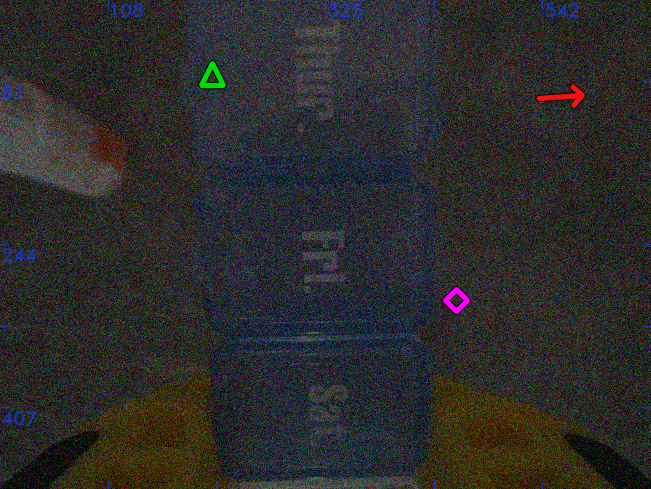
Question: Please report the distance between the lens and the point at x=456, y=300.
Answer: 0.200 m

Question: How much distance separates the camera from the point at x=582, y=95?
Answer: 0.201 m

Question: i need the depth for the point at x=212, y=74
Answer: 0.063 m

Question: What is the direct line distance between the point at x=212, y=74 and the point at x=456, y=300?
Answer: 0.169 m

